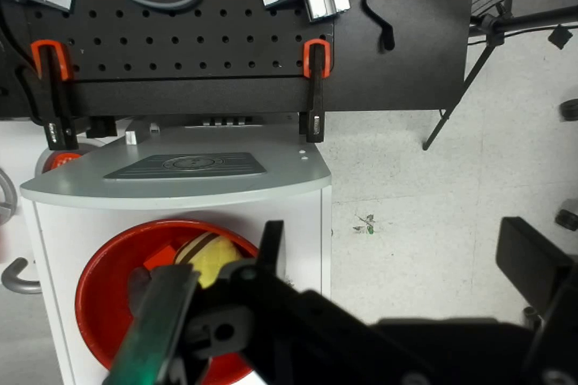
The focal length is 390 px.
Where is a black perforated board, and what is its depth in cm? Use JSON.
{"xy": [229, 39], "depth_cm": 40.8}
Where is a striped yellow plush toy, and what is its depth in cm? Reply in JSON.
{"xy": [210, 252], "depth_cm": 29.4}
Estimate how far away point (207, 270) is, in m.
0.29
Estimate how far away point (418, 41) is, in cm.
43.7
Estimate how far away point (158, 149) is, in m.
0.44
